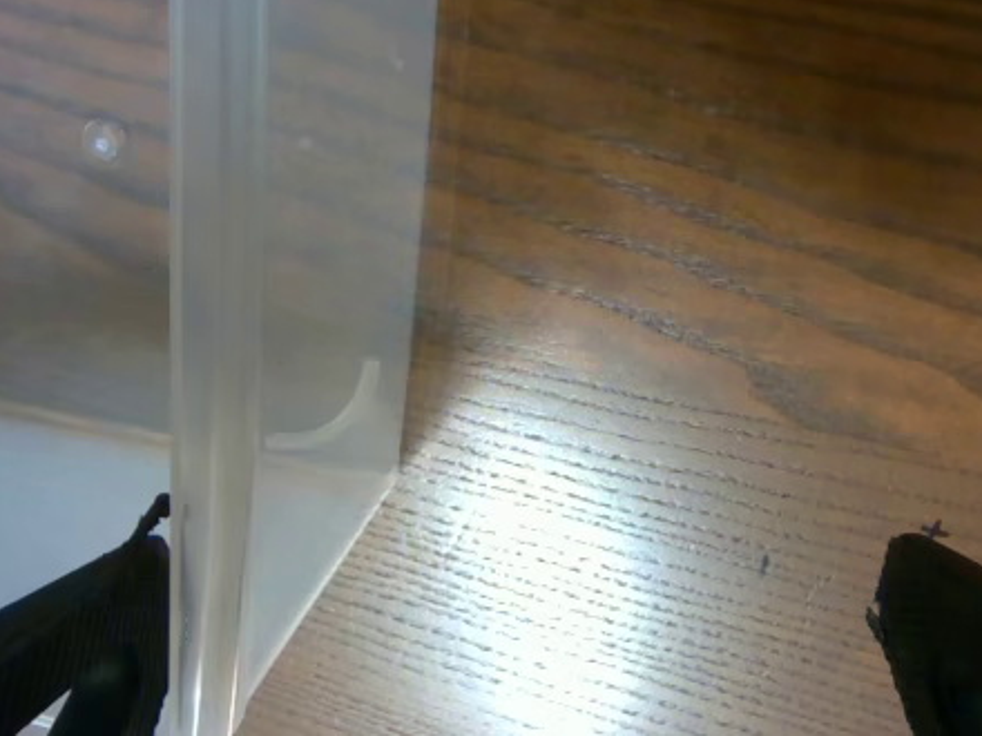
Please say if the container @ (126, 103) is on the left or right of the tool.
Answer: Left.
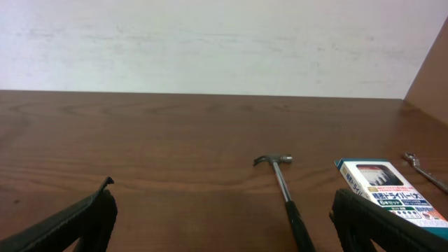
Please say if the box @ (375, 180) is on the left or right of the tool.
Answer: Right.
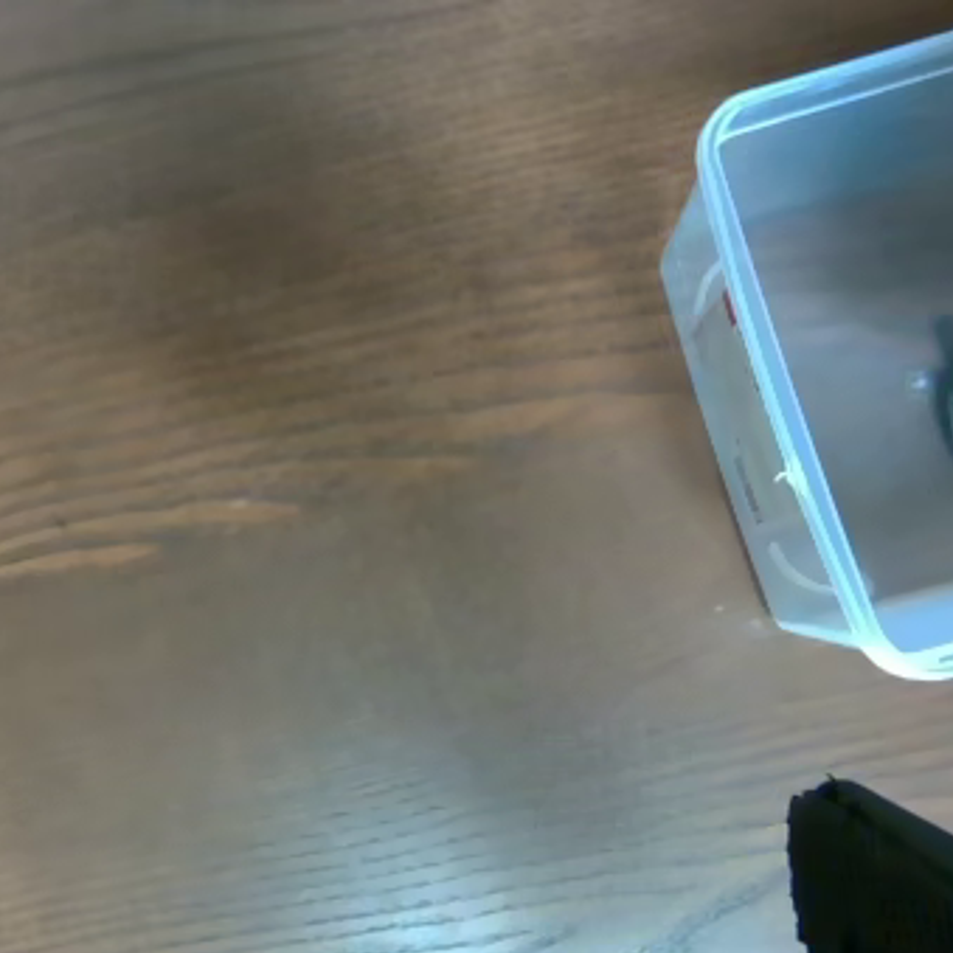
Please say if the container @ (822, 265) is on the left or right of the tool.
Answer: Right.
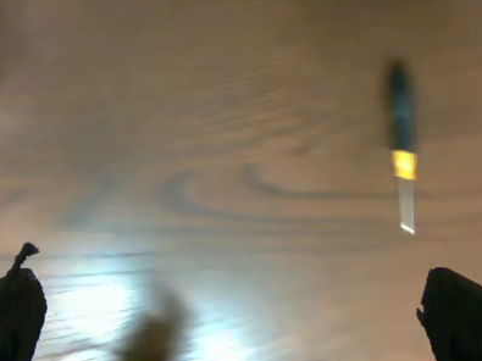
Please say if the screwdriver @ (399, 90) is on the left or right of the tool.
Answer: Right.
